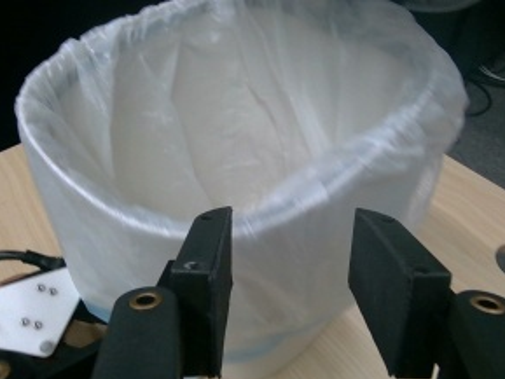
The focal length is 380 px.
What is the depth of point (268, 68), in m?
0.294
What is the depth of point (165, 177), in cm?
30.0
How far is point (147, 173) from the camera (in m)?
0.287
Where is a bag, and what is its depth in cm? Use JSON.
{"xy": [271, 109], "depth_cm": 32.1}
